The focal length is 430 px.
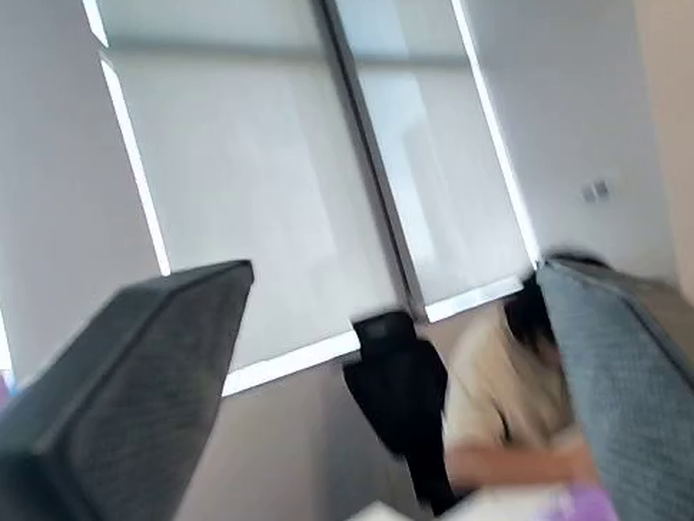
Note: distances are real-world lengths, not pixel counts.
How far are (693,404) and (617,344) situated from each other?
1.5 centimetres

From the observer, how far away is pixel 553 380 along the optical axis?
990 millimetres

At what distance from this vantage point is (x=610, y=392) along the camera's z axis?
67 mm

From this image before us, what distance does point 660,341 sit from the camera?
0.057m

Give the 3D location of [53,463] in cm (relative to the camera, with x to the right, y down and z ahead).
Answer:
(-3.3, 2.3, 5.1)

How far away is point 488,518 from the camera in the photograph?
73.8 centimetres

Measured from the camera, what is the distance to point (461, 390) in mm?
1000

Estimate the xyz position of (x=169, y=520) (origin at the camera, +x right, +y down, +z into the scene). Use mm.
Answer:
(-27, 40, 70)

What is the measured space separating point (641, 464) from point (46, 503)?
77mm

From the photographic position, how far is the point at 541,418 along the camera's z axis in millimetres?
947

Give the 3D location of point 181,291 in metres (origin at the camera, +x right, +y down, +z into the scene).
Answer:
(-0.027, 0.005, 0.074)

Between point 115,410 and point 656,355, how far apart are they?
0.240ft

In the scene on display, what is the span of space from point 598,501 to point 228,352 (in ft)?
2.281

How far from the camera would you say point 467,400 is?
980mm

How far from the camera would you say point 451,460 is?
0.902 meters

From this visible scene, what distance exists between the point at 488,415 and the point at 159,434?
997 millimetres

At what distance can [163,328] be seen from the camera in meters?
0.069

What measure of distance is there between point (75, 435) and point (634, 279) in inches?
3.28
